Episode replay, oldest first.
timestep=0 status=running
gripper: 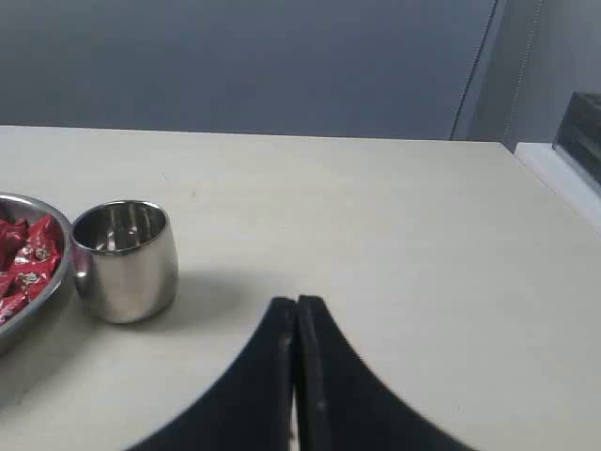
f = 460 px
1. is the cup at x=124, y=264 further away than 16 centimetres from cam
Yep.
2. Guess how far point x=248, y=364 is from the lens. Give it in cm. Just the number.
8.3
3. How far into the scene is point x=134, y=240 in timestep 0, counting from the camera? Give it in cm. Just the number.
37.3
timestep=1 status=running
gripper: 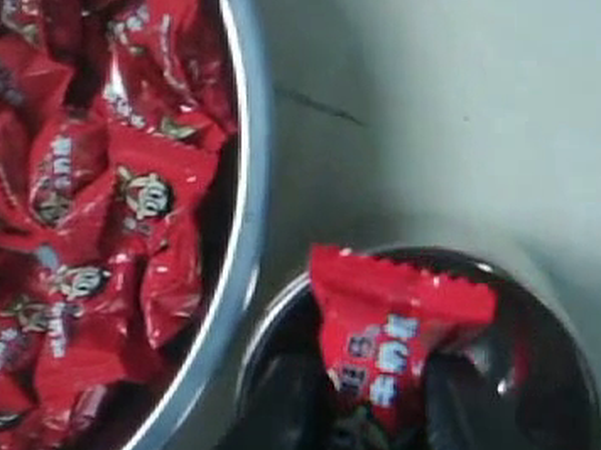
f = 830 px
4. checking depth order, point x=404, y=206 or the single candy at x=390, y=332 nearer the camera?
single candy at x=390, y=332
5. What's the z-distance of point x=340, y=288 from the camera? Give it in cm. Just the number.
10.5
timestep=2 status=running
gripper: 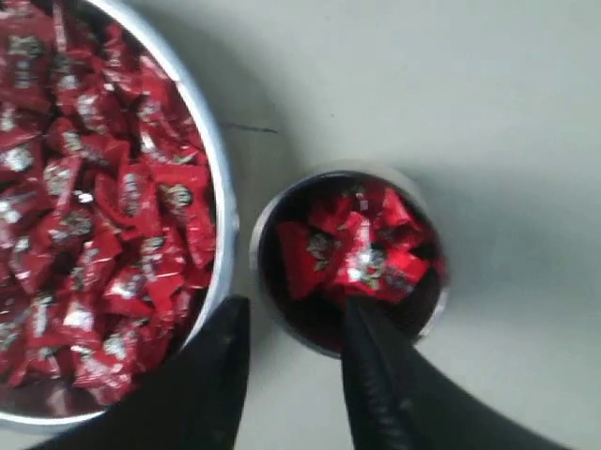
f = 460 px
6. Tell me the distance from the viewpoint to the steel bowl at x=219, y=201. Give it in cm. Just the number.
20.3
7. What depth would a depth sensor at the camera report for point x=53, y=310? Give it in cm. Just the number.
25.1
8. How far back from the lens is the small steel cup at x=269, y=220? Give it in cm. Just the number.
15.9
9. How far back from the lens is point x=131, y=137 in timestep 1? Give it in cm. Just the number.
21.5
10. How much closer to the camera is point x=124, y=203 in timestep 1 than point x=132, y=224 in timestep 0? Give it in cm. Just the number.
15.1
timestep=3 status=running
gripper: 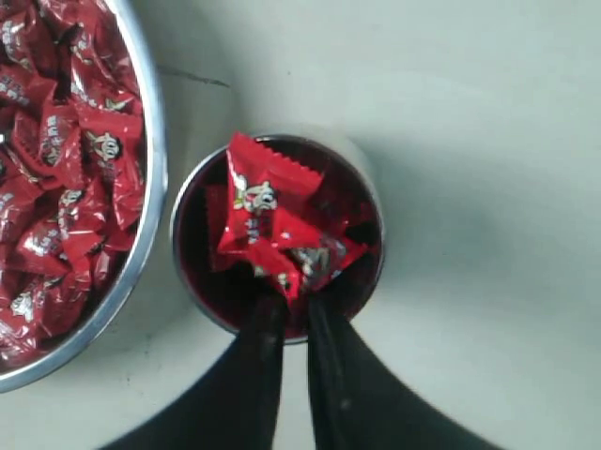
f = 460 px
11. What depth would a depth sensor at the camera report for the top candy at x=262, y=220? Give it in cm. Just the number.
12.8
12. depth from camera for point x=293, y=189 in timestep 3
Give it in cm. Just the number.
12.4
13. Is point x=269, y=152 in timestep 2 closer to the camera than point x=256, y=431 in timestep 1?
Nope.
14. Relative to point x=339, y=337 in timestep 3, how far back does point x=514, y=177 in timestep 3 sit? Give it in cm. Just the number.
10.7
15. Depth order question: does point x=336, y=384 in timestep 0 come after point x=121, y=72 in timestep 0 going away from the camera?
Nope.
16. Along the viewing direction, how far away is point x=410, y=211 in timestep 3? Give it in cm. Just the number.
20.9
